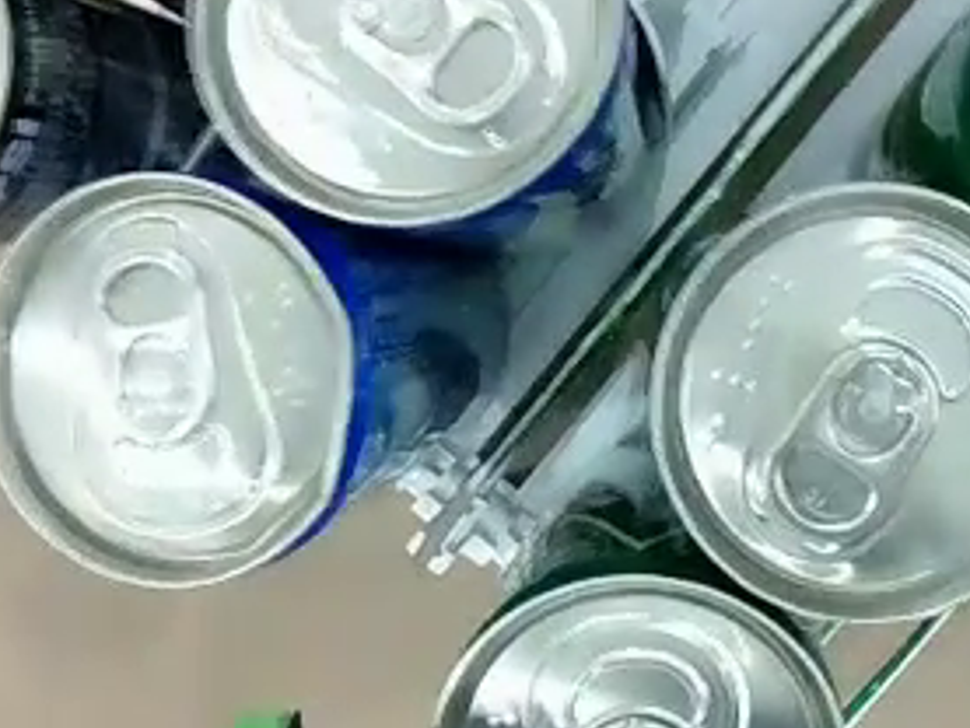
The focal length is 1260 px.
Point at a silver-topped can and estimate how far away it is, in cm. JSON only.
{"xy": [873, 365], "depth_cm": 14.4}
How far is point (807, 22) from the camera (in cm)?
27.1
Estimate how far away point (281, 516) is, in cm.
14.9
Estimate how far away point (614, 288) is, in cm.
28.2
